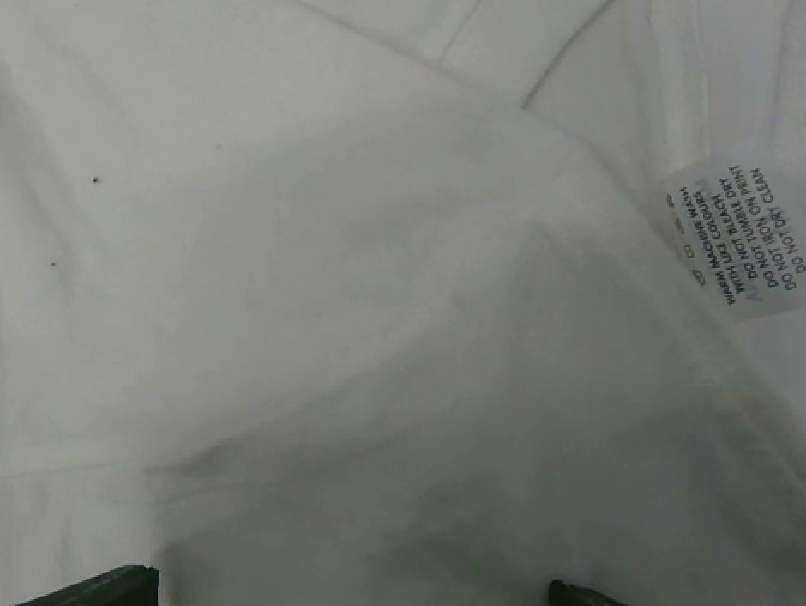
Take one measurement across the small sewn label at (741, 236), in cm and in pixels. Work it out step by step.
Real span ≈ 3.1 cm
Edge pixels: (704, 162), (779, 311)
Span in pixels = sqrt((779 - 704)^2 + (311 - 162)^2) = 167 px
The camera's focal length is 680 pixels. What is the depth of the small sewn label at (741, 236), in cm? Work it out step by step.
Depth = focal length * real span / span in pixels = 680 * 3.1 / 167 = 12.6 cm
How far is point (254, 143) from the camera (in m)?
0.15
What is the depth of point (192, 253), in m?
0.15
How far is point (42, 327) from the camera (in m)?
0.15
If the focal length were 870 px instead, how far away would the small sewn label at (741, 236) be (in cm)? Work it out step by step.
Depth = focal length * real span / span in pixels = 870 * 3.1 / 167 = 16.1 cm
